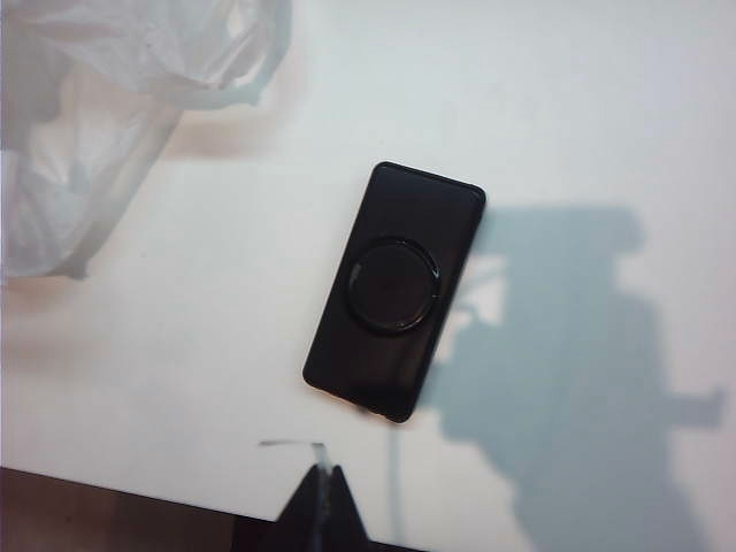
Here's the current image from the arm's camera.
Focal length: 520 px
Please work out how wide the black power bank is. Best guess: 2.6 inches.
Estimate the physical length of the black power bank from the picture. It comes to about 5.4 inches.
